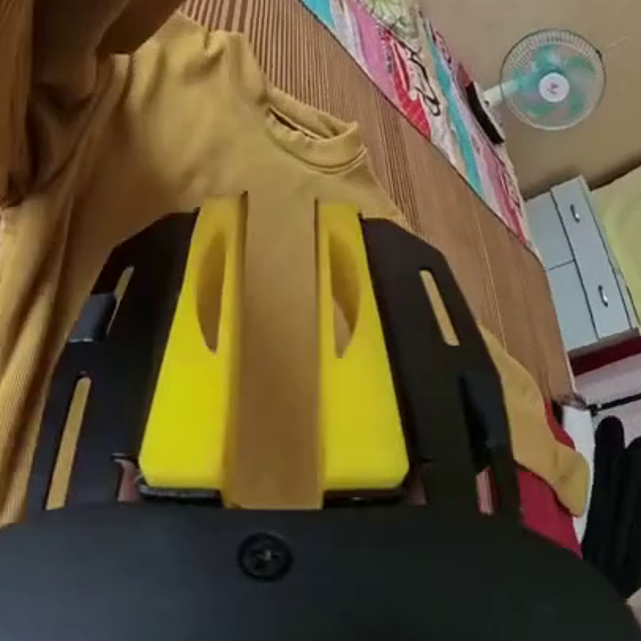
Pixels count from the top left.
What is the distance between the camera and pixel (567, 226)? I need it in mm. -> Somewhere near 2410 millimetres.
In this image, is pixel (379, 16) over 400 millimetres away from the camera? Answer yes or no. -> yes
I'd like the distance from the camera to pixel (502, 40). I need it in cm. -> Somewhere near 157.6 centimetres.
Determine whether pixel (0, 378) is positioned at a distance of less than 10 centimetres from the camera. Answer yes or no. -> no
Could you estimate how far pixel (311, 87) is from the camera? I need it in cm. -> Somewhere near 60.5 centimetres.
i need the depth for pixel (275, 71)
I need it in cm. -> Pixel (275, 71) sits about 53.5 centimetres away.
